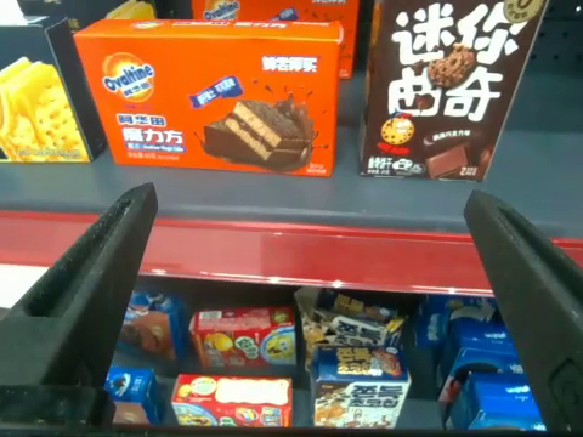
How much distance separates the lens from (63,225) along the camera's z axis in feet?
0.94

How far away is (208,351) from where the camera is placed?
618mm

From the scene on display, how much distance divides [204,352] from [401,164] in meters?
0.46

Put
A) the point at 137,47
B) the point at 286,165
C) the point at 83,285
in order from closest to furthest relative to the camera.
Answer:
the point at 83,285
the point at 137,47
the point at 286,165

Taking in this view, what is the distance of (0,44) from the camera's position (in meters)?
0.27

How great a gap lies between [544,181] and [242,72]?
235mm

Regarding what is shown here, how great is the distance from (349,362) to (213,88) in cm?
35.1

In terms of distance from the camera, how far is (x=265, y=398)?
51.8 centimetres

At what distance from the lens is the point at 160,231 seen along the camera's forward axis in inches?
10.76

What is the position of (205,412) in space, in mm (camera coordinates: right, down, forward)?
(-112, 255, 521)

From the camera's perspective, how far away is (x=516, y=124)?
1.226ft

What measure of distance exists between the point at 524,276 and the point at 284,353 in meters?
0.56

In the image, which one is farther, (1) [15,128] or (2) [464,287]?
(1) [15,128]

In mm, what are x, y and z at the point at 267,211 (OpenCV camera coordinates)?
(-16, -4, 272)

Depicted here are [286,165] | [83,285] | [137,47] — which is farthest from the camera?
[286,165]

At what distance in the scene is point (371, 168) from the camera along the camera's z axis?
298 millimetres

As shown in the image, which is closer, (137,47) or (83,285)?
(83,285)

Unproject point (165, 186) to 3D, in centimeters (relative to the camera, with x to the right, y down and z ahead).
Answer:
(-9.3, -2.4, 29.7)

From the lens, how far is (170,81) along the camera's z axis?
269mm

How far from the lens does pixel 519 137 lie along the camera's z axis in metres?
0.35

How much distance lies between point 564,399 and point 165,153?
286 mm

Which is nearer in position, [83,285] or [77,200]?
[83,285]

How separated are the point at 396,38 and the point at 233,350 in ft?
1.68
